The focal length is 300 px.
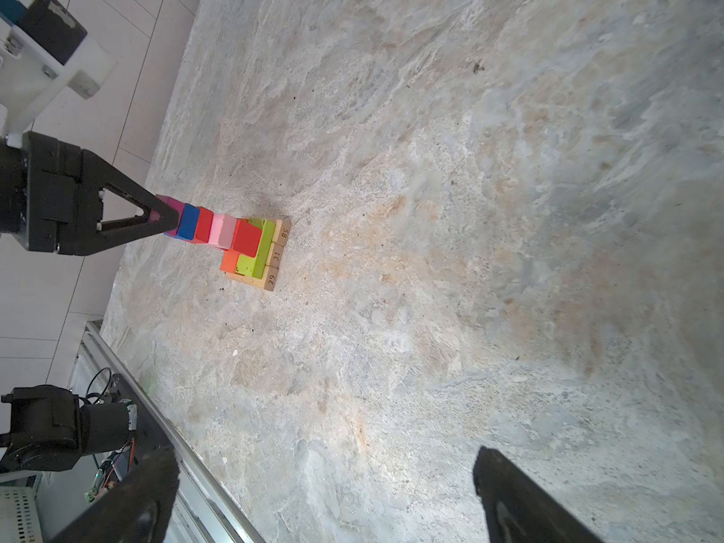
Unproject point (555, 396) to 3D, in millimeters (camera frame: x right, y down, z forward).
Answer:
(114, 71, 194)

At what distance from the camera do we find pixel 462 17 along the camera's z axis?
0.941 ft

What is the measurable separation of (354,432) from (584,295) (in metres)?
0.183

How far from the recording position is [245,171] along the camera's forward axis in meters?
0.400

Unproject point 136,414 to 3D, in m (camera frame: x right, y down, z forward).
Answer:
(-0.332, 0.195, 0.396)

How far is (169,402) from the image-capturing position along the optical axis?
384 millimetres

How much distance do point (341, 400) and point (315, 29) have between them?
405mm

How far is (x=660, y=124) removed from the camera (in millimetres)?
205

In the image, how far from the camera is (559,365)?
0.197 meters

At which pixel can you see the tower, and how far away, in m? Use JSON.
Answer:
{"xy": [254, 249], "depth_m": 0.312}

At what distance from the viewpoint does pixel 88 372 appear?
20.86 inches

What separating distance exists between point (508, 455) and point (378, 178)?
8.82 inches

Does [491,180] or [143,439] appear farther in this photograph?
[143,439]

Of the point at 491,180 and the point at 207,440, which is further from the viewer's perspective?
the point at 207,440

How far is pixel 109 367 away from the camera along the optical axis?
0.489 m

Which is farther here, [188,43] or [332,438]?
[188,43]

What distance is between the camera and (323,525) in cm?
24.0

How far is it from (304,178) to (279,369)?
19.5cm
